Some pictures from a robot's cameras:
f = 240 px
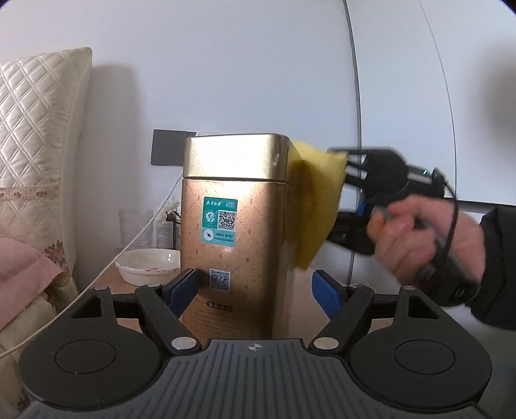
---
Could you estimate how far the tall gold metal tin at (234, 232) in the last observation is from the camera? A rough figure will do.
13 centimeters

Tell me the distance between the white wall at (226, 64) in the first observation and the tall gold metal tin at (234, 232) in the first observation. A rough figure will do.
60 centimeters

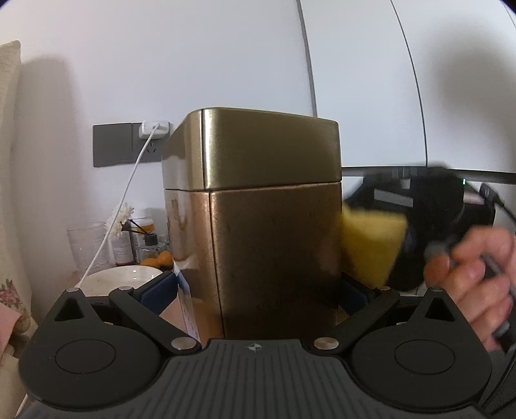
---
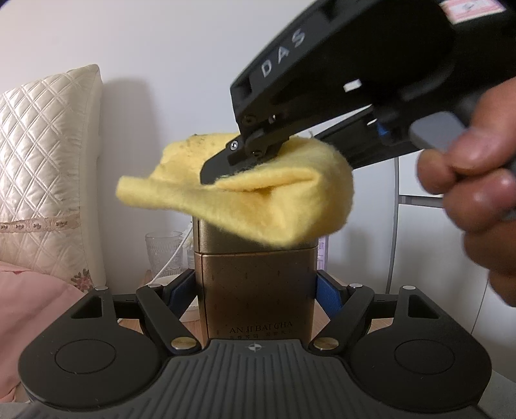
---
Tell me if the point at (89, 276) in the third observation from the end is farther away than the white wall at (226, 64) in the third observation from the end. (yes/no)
no

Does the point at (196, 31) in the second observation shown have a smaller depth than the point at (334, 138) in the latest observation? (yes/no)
no

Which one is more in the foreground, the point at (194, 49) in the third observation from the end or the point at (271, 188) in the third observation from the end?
the point at (271, 188) in the third observation from the end

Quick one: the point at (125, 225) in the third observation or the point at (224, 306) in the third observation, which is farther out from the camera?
the point at (125, 225) in the third observation

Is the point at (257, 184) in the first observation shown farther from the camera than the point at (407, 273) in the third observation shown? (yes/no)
no

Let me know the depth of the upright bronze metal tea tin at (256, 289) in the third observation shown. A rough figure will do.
11 centimeters

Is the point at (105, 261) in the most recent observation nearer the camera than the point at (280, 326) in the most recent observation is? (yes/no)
no

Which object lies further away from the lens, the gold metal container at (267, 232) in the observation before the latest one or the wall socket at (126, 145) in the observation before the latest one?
the wall socket

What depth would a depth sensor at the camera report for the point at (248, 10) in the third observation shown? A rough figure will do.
50 centimeters

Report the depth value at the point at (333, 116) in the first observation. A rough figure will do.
70 centimeters

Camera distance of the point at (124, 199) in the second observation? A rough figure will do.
42 centimeters

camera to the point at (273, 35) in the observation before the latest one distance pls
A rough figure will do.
60 centimeters

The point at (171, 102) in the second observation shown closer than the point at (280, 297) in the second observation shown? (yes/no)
no

